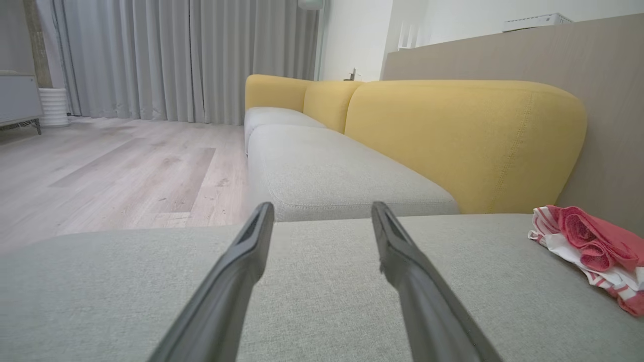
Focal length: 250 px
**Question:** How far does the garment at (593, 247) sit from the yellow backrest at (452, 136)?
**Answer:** 53.1 centimeters

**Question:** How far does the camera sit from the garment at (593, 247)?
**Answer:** 31.0 centimeters

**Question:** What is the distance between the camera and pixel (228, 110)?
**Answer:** 324.7 centimeters

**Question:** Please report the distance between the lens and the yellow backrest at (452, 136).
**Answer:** 77.5 centimeters

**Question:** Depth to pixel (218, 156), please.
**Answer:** 192.8 centimeters

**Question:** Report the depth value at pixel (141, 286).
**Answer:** 23.7 centimeters

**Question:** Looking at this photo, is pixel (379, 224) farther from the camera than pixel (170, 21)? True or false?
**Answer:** false

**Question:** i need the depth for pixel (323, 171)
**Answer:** 68.7 centimeters

